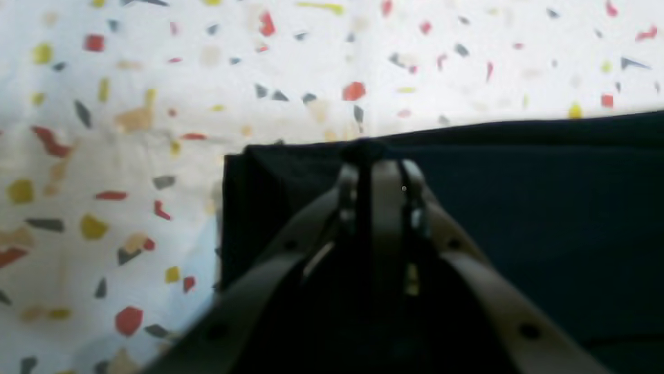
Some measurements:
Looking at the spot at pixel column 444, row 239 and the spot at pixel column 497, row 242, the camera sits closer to the spot at pixel column 444, row 239.
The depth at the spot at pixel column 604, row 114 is 9 inches.
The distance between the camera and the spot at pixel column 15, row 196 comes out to 8 inches.
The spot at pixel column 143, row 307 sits 8 inches from the camera.
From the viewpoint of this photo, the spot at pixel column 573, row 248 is 8 inches away.
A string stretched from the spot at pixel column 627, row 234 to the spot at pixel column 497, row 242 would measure 3 inches.
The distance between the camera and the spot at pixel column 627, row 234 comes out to 8 inches.
